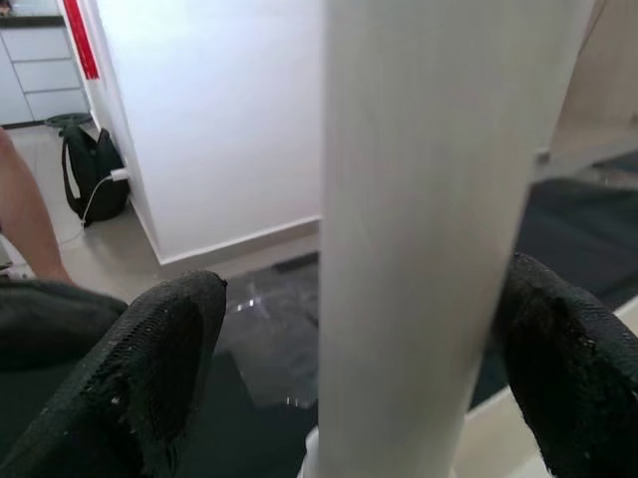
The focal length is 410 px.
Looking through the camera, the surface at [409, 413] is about 71 mm away.
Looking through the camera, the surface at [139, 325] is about 68 mm away.
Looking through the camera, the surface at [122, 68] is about 984 mm away.
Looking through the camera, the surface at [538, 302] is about 72 mm away.
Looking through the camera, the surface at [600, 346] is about 61 mm away.
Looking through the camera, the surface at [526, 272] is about 81 mm away.
